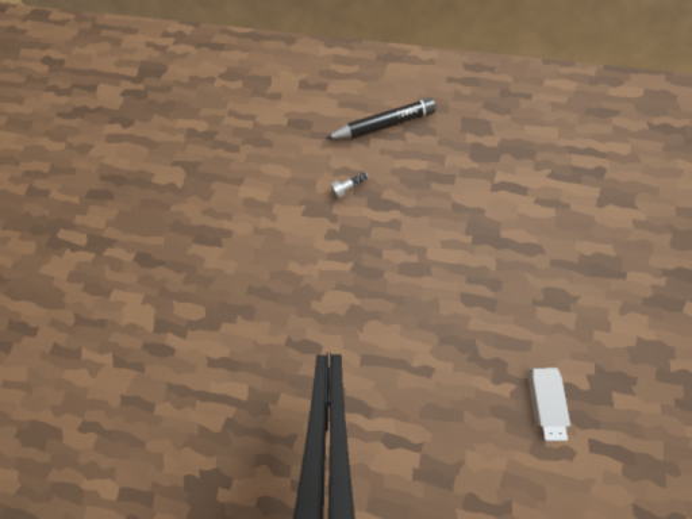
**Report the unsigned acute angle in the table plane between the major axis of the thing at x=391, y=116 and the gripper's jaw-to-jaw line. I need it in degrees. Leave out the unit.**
16

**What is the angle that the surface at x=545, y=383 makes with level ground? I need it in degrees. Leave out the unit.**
1

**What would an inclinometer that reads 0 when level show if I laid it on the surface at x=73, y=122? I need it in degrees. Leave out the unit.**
0

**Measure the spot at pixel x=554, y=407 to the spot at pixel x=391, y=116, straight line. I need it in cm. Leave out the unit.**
25.6

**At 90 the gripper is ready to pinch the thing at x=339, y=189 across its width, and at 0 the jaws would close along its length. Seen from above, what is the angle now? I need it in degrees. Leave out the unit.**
28

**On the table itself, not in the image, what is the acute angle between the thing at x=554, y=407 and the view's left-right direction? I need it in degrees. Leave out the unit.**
88

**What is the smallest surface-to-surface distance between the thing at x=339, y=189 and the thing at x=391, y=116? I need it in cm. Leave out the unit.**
3.6

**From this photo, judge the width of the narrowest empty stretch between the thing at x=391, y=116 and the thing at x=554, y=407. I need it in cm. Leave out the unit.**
22.3

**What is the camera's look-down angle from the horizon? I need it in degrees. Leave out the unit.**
74

